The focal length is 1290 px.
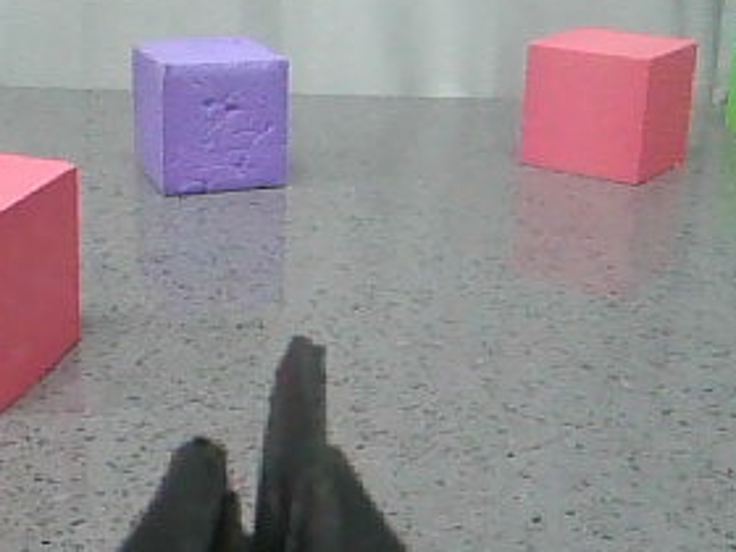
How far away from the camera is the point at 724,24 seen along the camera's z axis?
0.770 m

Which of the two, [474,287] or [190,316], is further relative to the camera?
[474,287]

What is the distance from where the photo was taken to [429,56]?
30.79 inches

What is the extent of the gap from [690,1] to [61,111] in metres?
0.373

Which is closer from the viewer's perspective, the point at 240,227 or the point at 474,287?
the point at 474,287

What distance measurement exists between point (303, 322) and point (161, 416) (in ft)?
0.274

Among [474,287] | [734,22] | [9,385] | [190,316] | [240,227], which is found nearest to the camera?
[9,385]

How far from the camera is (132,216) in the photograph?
54.9 cm

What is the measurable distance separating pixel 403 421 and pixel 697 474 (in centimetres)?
8.1

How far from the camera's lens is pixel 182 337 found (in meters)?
0.427

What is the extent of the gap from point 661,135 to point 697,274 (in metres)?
0.141

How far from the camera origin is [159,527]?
0.102 metres

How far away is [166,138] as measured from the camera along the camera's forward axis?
0.567m

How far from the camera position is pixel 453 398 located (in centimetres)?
39.3

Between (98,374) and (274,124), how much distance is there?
8.43 inches

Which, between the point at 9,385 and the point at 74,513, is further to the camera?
the point at 9,385

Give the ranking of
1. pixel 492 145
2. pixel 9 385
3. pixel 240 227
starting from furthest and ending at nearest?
pixel 492 145, pixel 240 227, pixel 9 385

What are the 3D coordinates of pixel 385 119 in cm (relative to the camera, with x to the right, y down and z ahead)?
(1.0, -8.8, 72.6)

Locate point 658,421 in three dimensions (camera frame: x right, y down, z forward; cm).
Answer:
(8.4, 4.2, 38.4)

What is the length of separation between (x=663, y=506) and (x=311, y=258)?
0.205m

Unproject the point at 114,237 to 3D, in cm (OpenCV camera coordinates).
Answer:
(-10.4, -1.6, 52.2)

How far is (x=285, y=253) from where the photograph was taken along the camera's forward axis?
20.03 inches

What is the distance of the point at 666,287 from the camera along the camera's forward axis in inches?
19.27
